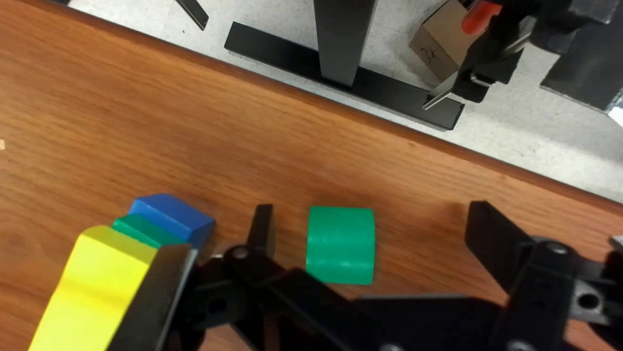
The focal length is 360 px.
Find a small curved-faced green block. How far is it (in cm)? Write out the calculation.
Position in the image: (340, 229)
Edges: (339, 282), (343, 207)
Apparent size = √((343 - 339)² + (282 - 207)²) = 75 px
Actual size ≈ 3.2 cm
Depth = focal length × actual size / apparent size = 360 × 3.2 / 75 = 15.4 cm
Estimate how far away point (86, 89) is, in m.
0.18
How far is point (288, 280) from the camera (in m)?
0.09
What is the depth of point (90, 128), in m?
0.18
